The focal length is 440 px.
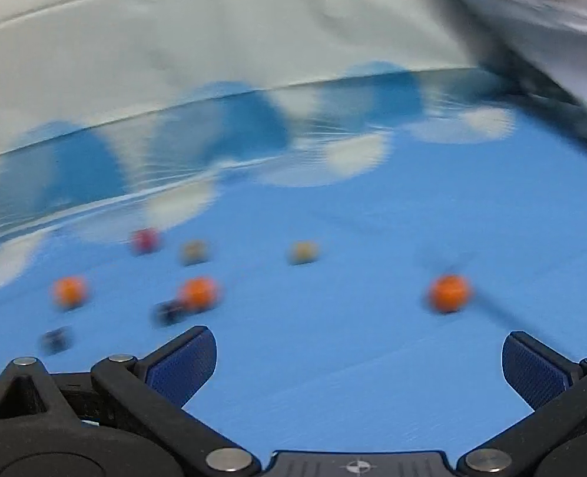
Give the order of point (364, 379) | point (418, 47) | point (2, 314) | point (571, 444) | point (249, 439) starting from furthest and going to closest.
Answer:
point (418, 47) → point (2, 314) → point (364, 379) → point (249, 439) → point (571, 444)

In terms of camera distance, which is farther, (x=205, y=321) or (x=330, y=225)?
(x=330, y=225)

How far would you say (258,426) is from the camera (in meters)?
0.340

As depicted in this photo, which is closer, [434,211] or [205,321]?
[205,321]

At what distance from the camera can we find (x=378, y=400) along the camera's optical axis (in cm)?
34.5

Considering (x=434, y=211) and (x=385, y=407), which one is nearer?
(x=385, y=407)

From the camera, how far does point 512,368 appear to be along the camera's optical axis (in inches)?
4.37

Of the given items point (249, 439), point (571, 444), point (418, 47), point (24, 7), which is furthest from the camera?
point (418, 47)

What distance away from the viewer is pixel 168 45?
0.657 m

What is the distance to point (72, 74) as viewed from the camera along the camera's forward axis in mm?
617

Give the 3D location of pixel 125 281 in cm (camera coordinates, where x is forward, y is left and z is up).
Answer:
(52.7, 21.3, -5.3)

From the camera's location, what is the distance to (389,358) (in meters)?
0.381

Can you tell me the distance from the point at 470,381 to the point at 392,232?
0.797 feet

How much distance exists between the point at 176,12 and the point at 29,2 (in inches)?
10.30

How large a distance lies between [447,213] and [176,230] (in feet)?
1.225

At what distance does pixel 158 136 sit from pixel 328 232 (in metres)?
0.343

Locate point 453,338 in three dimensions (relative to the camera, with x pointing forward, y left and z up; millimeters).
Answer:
(387, -148, -95)

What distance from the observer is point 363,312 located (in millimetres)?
436

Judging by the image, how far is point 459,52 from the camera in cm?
82.0

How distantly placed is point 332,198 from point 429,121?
0.349 metres

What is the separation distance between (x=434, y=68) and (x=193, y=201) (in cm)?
53.8

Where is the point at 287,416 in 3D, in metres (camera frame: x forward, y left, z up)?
(0.345, 0.008, -0.146)

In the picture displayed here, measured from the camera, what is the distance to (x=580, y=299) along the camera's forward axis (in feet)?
1.302
